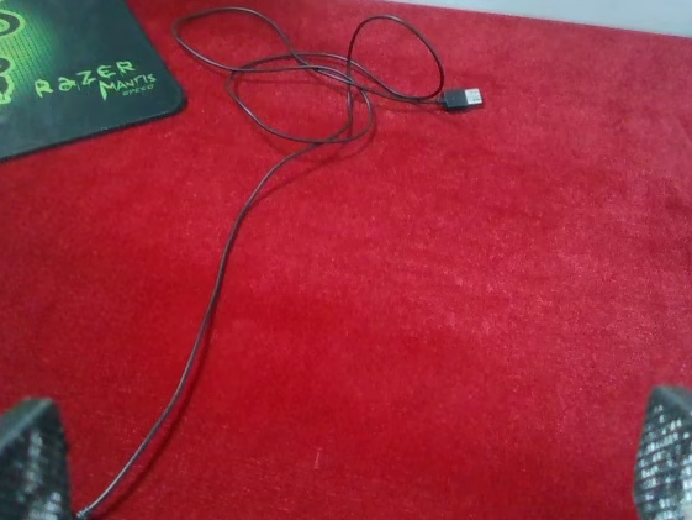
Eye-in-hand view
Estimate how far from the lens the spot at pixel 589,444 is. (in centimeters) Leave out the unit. 40.2
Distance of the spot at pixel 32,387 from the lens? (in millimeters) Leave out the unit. 395
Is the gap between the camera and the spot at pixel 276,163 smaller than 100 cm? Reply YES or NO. YES
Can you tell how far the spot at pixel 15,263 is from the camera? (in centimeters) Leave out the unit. 44.2
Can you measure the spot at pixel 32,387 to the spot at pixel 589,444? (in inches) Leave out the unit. 11.6
